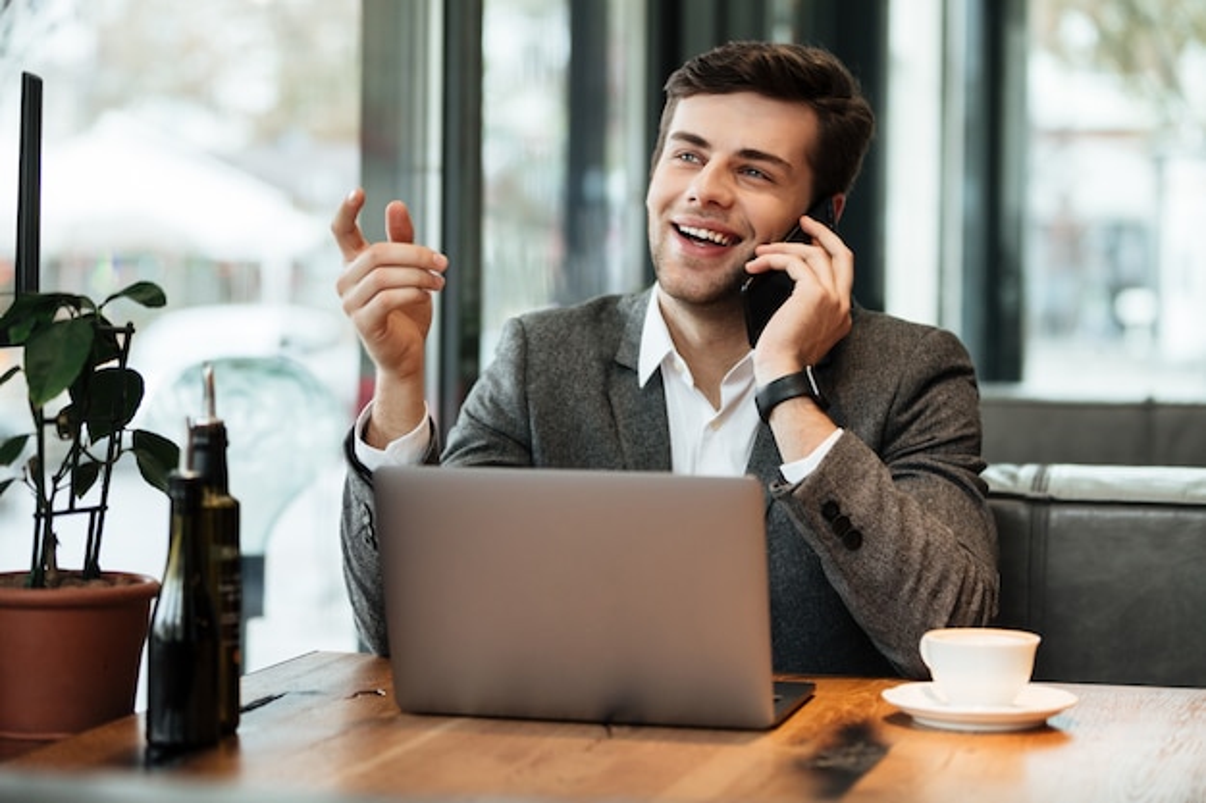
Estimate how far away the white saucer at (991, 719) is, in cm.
227.4
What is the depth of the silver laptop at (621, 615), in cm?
223.2
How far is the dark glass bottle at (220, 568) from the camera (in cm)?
222.3
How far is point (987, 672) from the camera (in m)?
2.292
